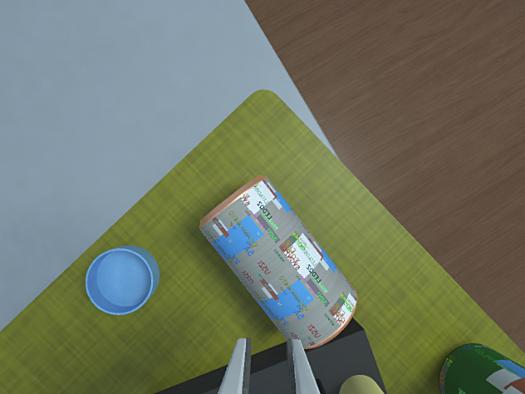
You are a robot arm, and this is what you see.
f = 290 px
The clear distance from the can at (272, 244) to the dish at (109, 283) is 5.4 cm.
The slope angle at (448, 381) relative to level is 90°.
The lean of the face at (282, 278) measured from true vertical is 82°.
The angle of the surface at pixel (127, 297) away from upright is 90°.
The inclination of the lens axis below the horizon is 86°.
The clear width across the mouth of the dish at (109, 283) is 5.0 cm.
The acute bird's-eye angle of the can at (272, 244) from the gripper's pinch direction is 52°.
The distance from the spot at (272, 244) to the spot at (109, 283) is 15.3 cm.
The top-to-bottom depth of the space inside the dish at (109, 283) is 1.5 cm.
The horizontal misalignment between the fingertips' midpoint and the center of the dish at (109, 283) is 11.2 cm.
